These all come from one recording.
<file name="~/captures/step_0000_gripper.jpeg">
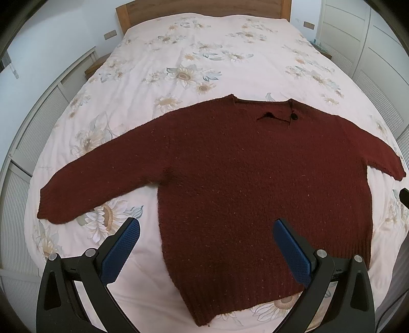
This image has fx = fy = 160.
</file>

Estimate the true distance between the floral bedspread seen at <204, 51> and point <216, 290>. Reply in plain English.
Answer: Estimated: 31.4in.
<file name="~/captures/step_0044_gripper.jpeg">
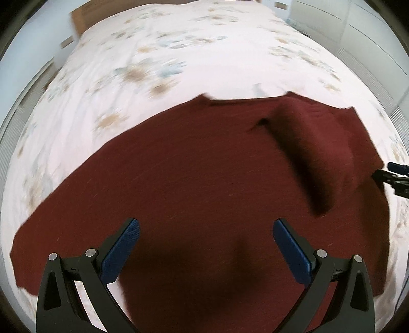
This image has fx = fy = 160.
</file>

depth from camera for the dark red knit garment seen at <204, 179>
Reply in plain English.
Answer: It's 7.1in away.
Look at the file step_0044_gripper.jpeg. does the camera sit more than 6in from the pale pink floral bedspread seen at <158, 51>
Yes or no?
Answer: Yes.
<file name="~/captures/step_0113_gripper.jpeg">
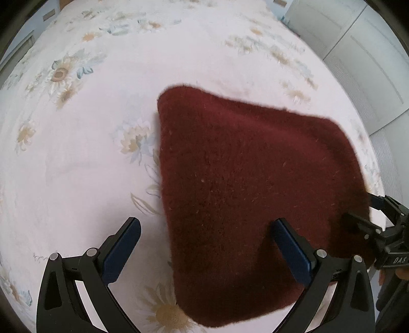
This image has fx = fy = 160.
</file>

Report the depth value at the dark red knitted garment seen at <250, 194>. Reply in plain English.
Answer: Approximately 4.3in.
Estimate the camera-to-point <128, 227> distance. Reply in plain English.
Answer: I'd say 3.7in.
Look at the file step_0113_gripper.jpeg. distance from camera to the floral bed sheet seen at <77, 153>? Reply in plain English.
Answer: It's 6.0in away.
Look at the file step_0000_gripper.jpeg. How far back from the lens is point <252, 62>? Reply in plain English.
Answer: Approximately 18.7in.
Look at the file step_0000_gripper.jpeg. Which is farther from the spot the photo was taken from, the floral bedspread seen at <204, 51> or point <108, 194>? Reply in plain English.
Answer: The floral bedspread seen at <204, 51>, I'd say.
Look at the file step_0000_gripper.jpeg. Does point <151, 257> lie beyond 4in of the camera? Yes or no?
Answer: Yes.
